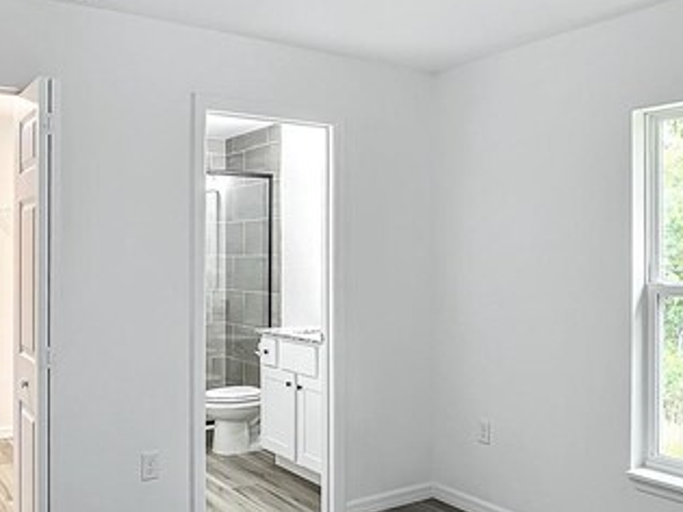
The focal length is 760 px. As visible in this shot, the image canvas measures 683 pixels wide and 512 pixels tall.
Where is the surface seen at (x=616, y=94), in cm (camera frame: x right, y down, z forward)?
(121, -71, 339)

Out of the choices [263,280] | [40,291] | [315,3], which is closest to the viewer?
[40,291]

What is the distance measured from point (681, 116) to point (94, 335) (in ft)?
8.75

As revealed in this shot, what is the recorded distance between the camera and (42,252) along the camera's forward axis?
105 inches

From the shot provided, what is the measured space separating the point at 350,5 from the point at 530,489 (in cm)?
245

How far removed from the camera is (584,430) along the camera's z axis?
139 inches

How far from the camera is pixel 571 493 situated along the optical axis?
3.59 metres

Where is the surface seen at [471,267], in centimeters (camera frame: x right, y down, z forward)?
(70, 6, 413)

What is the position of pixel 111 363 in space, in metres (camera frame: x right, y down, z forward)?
(-1.01, 0.47, 3.27)

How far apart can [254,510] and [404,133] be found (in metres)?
2.23

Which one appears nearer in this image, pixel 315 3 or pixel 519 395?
pixel 315 3

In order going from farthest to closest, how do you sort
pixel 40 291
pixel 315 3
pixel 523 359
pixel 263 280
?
pixel 263 280, pixel 523 359, pixel 315 3, pixel 40 291

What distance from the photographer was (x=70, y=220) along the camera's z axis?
315cm

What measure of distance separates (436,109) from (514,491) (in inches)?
82.9

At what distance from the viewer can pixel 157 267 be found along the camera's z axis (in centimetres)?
339

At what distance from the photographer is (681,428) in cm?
327

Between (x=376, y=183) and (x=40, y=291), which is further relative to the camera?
(x=376, y=183)

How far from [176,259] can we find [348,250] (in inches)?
39.0

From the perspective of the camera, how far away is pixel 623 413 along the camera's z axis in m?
3.36

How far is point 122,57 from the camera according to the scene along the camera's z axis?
10.8 feet

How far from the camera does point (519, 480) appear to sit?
12.6ft

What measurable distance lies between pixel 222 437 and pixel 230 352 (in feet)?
3.28

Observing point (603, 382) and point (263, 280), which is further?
point (263, 280)
